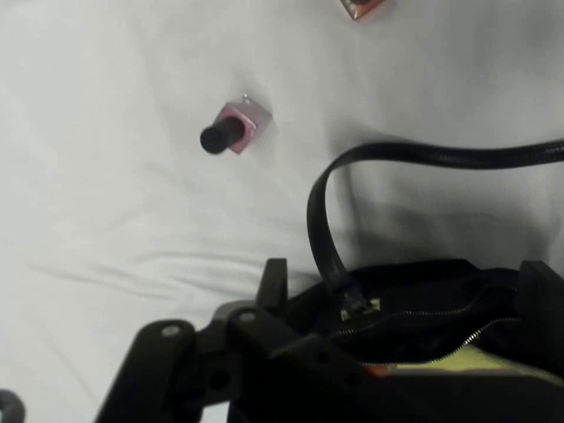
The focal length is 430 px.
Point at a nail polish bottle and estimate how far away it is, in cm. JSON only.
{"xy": [242, 119], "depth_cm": 30.1}
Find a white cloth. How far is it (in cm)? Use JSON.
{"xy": [115, 230], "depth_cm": 38.7}
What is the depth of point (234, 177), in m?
0.354
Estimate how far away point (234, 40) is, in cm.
31.4
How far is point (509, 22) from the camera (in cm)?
28.6
